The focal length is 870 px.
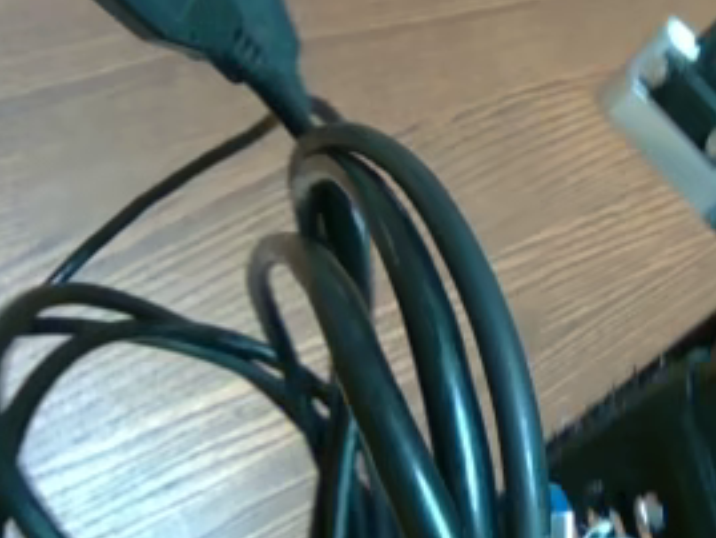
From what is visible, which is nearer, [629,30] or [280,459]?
[280,459]

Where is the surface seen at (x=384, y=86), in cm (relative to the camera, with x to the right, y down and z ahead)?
(2.4, -14.0, 68.1)

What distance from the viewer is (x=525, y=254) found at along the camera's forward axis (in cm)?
65.1

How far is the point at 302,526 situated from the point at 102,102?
295mm

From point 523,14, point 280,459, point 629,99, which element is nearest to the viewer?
point 629,99

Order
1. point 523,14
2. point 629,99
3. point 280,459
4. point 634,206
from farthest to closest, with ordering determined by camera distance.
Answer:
point 523,14 > point 634,206 > point 280,459 > point 629,99

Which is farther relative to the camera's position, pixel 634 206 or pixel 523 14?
pixel 523 14

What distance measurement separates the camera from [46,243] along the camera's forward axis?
21.24 inches

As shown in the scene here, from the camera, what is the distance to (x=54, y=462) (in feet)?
1.590

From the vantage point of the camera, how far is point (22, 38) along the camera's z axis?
0.598 metres

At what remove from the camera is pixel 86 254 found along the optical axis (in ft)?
1.780

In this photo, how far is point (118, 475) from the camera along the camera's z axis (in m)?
0.491

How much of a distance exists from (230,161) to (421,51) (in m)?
0.201

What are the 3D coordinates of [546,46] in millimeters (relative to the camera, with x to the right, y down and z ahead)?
(172, -202, 771)

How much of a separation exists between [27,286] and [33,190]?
62mm

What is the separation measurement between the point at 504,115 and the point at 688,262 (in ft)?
0.657

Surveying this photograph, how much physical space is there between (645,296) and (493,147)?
0.172 m

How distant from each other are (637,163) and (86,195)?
445 mm

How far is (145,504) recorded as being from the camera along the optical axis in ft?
1.599

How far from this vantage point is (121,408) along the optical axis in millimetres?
507

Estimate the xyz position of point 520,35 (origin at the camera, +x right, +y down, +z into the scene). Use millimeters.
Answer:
(146, -208, 763)

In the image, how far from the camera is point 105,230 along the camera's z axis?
55.3 centimetres
